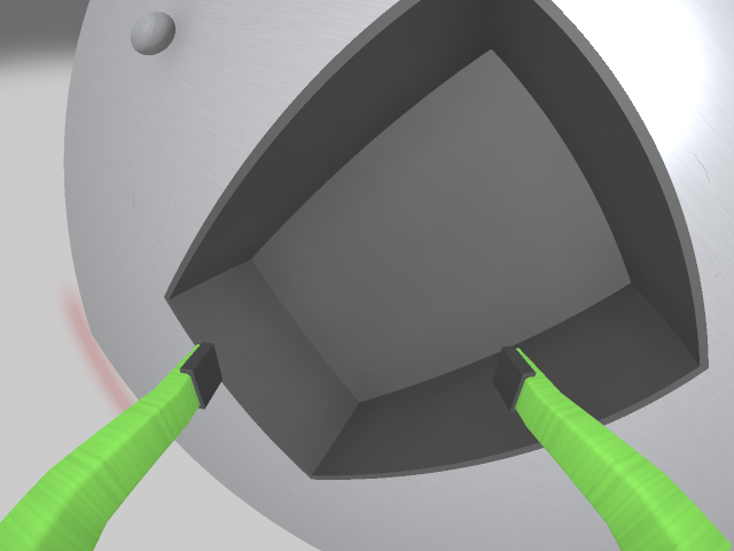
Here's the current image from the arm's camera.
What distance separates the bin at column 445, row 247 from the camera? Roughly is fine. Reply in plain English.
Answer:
150mm or so.
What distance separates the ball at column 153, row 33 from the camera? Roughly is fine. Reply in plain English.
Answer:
141mm or so.
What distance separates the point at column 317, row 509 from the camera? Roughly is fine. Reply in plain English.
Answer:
367mm or so.
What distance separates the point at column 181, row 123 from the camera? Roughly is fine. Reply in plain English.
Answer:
197mm or so.
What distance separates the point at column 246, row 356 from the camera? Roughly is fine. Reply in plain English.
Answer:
168mm or so.
